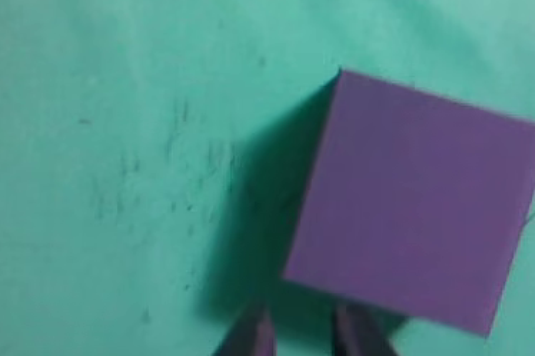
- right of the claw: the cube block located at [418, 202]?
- Yes.
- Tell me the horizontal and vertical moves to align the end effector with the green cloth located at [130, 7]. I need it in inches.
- 2.0 inches to the left, then 0.9 inches up.
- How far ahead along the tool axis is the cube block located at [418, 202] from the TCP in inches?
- 2.1 inches.
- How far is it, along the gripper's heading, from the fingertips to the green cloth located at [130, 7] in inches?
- 4.9 inches.
